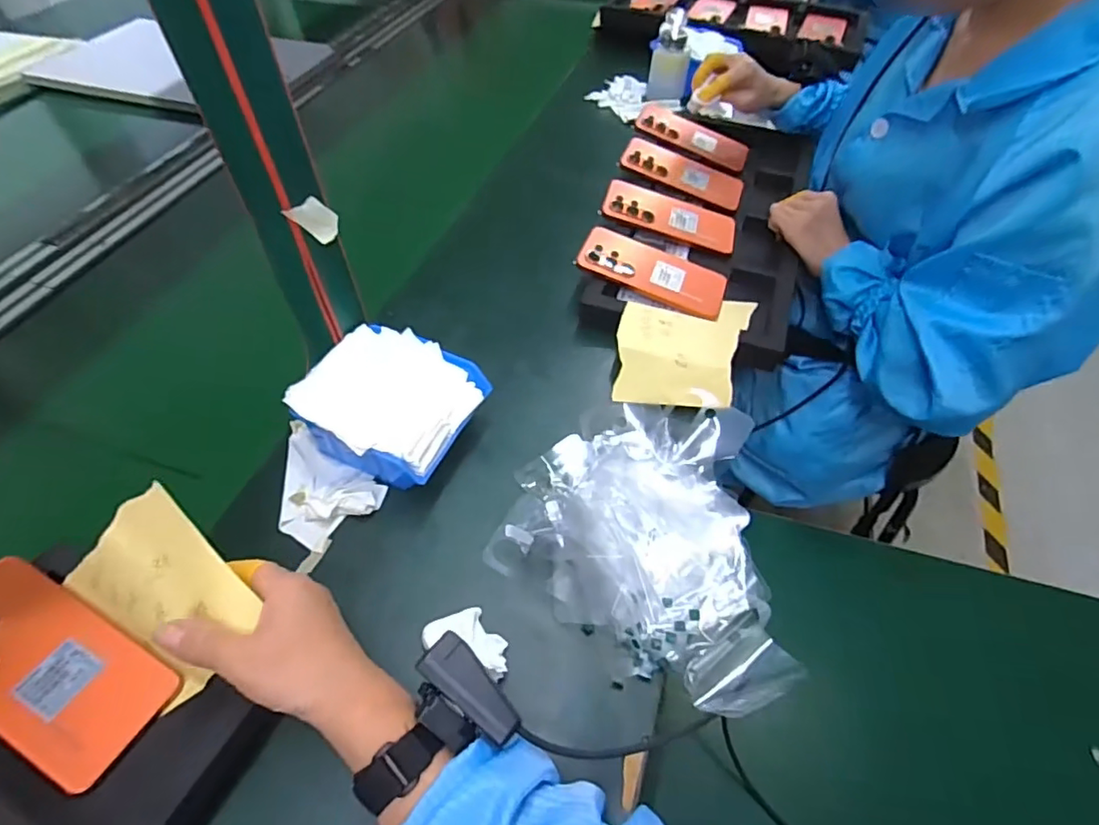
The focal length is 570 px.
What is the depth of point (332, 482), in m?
0.503
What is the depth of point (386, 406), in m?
0.489
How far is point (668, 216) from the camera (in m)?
0.735
